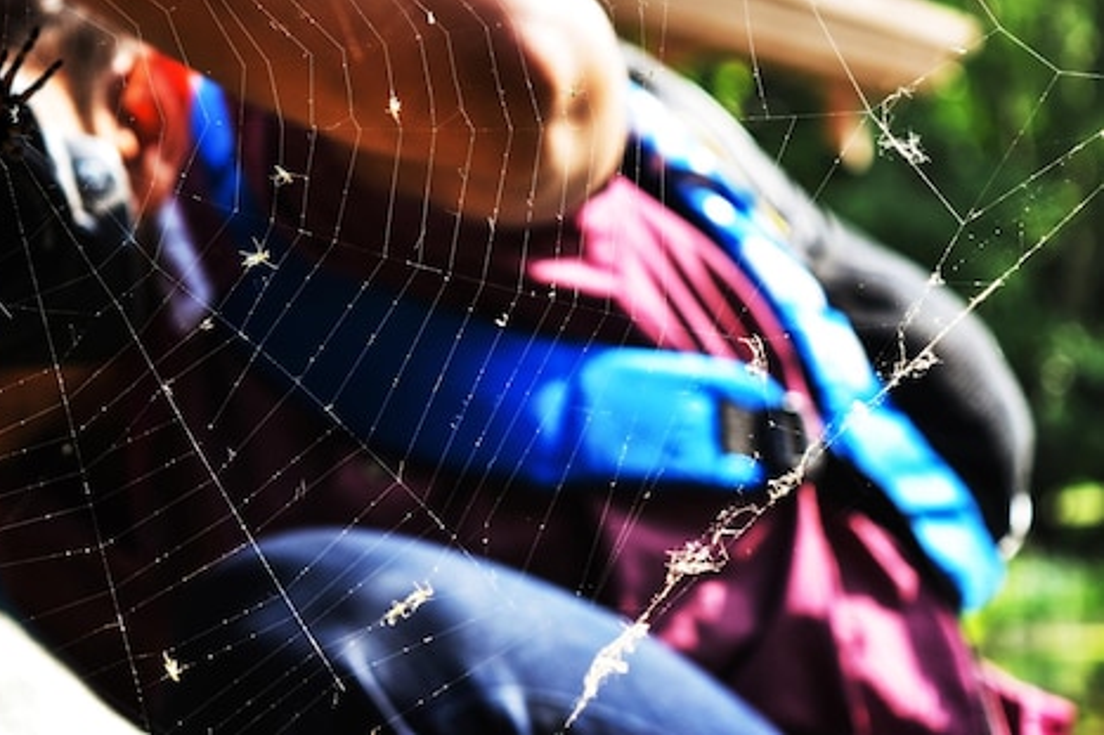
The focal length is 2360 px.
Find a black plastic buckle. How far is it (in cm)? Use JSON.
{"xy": [767, 433], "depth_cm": 93.2}
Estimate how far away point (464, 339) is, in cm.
94.9
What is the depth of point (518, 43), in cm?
86.2
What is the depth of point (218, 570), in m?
0.941
